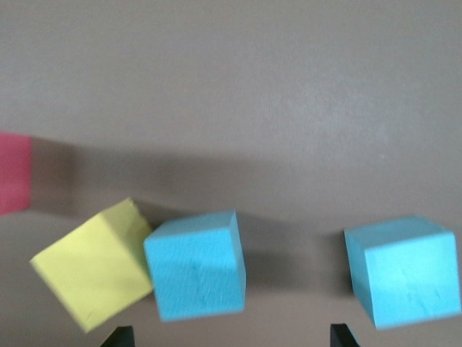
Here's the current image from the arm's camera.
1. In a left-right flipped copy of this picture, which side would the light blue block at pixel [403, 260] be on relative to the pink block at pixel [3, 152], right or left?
Left
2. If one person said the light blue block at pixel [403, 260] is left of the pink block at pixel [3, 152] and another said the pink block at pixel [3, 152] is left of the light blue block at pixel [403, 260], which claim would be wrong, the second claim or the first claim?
The first claim
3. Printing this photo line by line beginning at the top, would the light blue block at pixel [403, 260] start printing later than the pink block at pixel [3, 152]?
Yes
